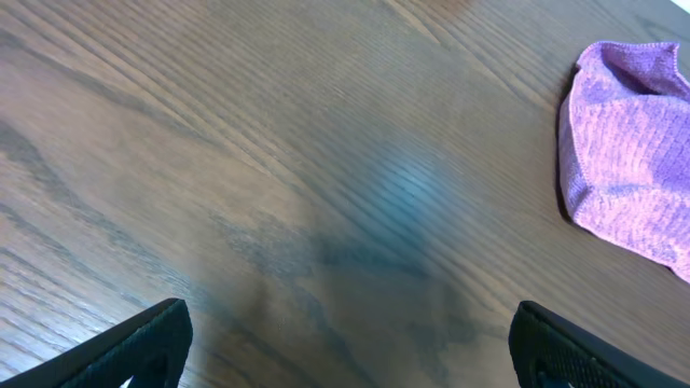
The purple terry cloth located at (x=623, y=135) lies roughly 12.4 in from the fingertips.
